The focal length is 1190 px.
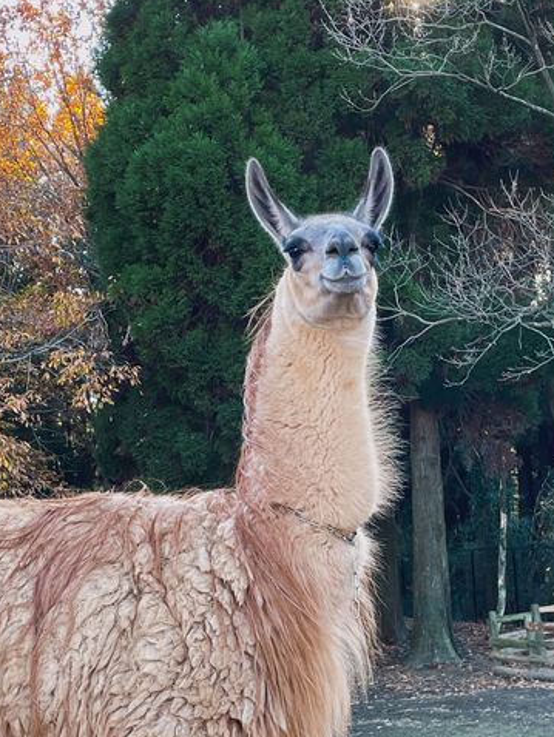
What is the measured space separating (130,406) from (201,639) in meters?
11.9

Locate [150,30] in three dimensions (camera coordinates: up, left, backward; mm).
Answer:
(4445, 1651, -15961)

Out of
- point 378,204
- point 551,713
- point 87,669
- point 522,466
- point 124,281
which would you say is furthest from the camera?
point 522,466

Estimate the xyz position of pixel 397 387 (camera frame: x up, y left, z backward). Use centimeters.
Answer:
(-26, -159, -1567)

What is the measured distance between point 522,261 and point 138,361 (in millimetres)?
5150

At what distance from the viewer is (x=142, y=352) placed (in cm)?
1451

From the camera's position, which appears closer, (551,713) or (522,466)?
(551,713)

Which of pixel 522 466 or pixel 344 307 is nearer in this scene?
pixel 344 307

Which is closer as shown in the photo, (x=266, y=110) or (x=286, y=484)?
(x=286, y=484)

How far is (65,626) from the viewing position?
3328 millimetres

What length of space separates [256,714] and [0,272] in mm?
12995

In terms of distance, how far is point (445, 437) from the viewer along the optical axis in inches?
707

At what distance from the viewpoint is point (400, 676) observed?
1601cm

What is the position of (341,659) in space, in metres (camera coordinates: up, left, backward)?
(-0.87, -0.19, -3.50)

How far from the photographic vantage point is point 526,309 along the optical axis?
14593 millimetres

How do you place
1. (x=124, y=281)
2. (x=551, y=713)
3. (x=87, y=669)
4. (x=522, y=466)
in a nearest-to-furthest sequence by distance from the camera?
(x=87, y=669), (x=551, y=713), (x=124, y=281), (x=522, y=466)

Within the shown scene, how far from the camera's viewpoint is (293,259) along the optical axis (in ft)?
12.3

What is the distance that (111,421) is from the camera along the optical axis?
15.3 meters

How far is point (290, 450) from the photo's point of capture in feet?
12.0

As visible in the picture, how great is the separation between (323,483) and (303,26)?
43.4 ft

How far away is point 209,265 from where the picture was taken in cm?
1452

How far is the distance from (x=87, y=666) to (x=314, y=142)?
12945 millimetres

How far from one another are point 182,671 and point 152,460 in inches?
453
